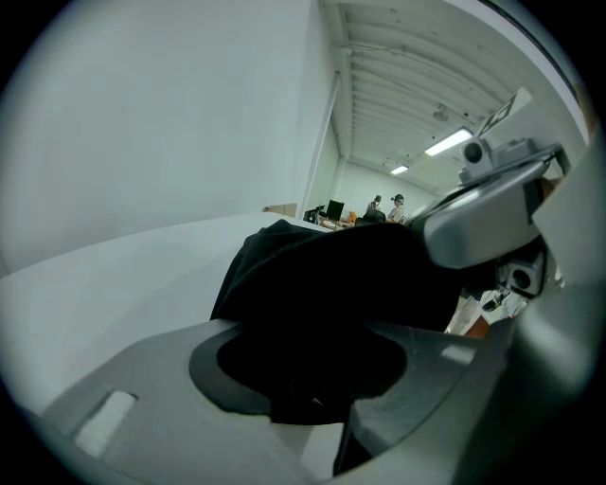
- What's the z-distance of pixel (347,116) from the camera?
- Approximately 209.2cm
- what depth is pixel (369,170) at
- Approximately 420.7cm
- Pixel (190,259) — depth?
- Approximately 20.7cm
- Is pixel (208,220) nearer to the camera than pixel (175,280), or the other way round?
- Pixel (175,280)
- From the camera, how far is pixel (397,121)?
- Approximately 179.7cm
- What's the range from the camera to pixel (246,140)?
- Approximately 53.6cm
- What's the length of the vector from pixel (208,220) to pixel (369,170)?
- Approximately 516.1cm
